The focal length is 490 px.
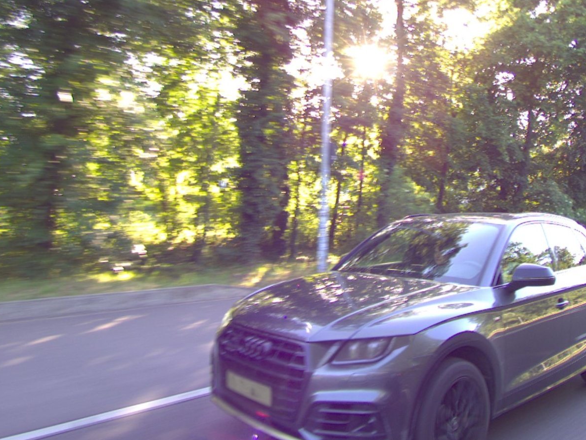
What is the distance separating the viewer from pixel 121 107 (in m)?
10.4

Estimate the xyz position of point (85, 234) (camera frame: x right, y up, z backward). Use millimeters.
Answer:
(-3840, -271, -9264)

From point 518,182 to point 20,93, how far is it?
22.3 meters

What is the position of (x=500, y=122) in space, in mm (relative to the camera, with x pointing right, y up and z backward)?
(8984, 4048, -20945)

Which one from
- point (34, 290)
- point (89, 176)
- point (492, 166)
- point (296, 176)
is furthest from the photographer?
point (492, 166)

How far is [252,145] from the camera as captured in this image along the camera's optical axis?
13.7 metres

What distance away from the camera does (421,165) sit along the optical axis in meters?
20.7

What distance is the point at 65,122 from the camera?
32.6ft

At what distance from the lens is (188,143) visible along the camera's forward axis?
18072 millimetres

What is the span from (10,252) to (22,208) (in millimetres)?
1370

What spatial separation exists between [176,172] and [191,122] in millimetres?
2142

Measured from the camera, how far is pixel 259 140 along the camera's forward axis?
13.7 metres

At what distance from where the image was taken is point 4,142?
8720 mm

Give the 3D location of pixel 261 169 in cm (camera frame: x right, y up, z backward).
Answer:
(-83, 132, -1354)

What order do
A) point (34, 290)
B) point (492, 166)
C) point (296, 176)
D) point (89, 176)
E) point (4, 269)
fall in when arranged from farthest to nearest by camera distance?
point (492, 166), point (296, 176), point (89, 176), point (4, 269), point (34, 290)

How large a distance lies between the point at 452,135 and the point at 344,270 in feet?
61.3

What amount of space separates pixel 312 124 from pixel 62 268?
7.66 m

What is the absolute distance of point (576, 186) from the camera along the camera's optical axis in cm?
2623

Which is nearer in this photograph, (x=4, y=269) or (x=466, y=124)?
(x=4, y=269)

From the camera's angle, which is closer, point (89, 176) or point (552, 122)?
point (89, 176)

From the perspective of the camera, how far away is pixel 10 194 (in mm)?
9014

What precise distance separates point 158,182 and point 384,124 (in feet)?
28.2

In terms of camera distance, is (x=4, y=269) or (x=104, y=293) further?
(x=4, y=269)
